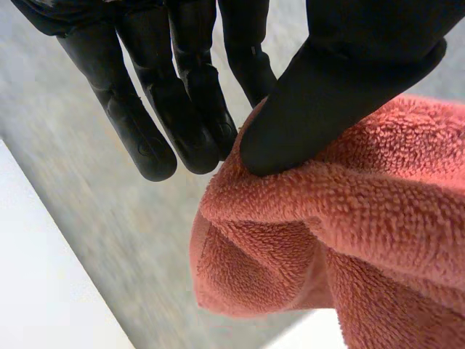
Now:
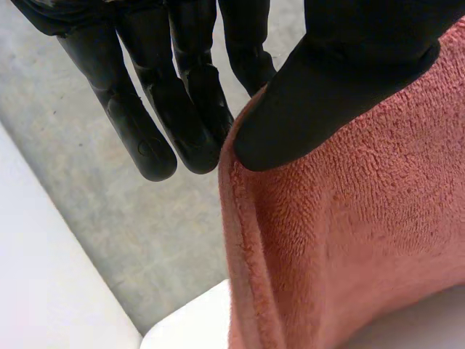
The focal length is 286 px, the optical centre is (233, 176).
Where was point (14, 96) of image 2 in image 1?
[52, 170]
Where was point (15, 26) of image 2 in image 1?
[55, 107]
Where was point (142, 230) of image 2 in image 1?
[175, 296]
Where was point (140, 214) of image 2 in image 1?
[173, 279]
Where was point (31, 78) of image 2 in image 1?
[67, 153]
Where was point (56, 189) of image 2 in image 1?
[90, 258]
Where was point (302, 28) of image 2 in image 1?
hidden
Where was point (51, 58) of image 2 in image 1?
[85, 132]
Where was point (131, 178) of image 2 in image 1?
[163, 242]
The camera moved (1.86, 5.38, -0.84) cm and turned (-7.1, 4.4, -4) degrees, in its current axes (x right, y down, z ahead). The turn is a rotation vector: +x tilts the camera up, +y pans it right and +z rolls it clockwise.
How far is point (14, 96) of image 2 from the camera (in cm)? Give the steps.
Same point in image 1: (52, 170)
Lens distortion: small
Corrected for the turn = (52, 170) rotated by (7.1, -4.4, 4) degrees = (19, 119)
Parallax in y = 119 - 96 = 23 px
Pixels from centre = 119 - 176 = -57 px
Depth = (focal length * move down - pixels from centre * move ahead) / parallax = (286 * 5.38 - (-57) * (-0.84)) / 23 = (1538.68 - 47.88) / 23 = 1490.8 / 23 = 64.8 cm
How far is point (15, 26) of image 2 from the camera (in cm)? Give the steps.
Same point in image 1: (55, 107)
Lens distortion: small
Corrected for the turn = (55, 107) rotated by (7.1, -4.4, 4) degrees = (21, 49)
Parallax in y = 49 - 26 = 23 px
Pixels from centre = 49 - 176 = -127 px
Depth = (focal length * move down - pixels from centre * move ahead) / parallax = (286 * 5.38 - (-127) * (-0.84)) / 23 = (1538.68 - 106.68) / 23 = 1432 / 23 = 62.3 cm
